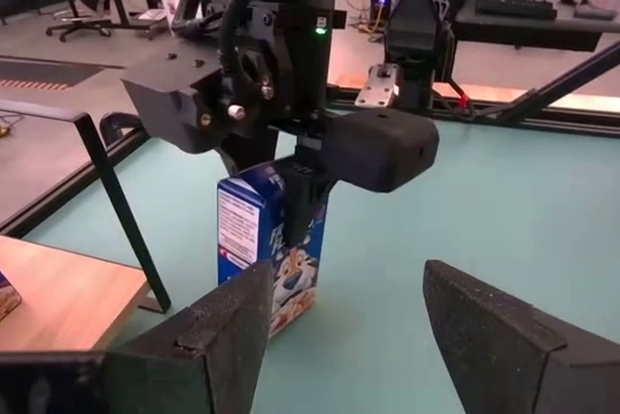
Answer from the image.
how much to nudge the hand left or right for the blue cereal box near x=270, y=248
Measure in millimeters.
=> Left 39 mm
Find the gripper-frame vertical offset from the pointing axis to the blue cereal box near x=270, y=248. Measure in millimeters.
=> Down 47 mm
